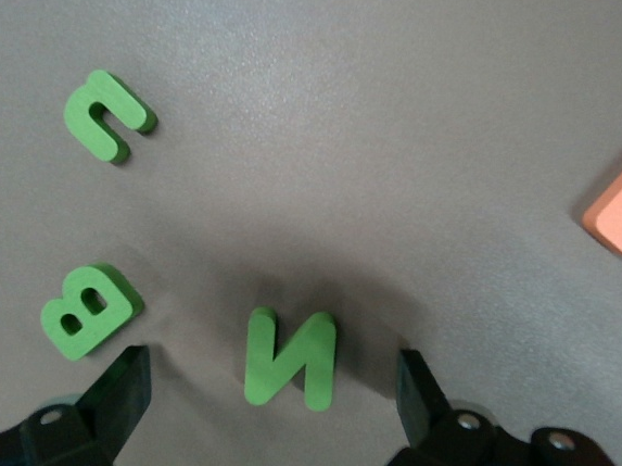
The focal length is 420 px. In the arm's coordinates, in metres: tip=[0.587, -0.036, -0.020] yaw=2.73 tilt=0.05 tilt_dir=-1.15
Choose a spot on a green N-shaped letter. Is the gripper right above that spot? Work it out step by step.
Green N-shaped letter: pixel (311, 349)
Going straight down, the gripper lands at: (274, 369)
Gap right in the image ~ 0.014 m
Gap up in the image ~ 0.017 m
Image right, in the arm's axes = (cos(yaw), sin(yaw)) = (cos(2.73), sin(2.73)) = (-0.916, 0.400)
Image up, in the arm's axes = (-sin(yaw), cos(yaw)) = (-0.400, -0.916)
Move = gap right * image right + gap up * image up = 0.014 * (-0.916, 0.400) + 0.017 * (-0.400, -0.916) = (-0.020, -0.010) m
Goal = tip + move = (0.587, -0.036) + (-0.020, -0.010) = (0.567, -0.046) m
Length of the move = sqrt((-0.020)**2 + (-0.010)**2) = 0.022 m
Lined up (within 0.02 m)? 0.022 >= 0.02, so no
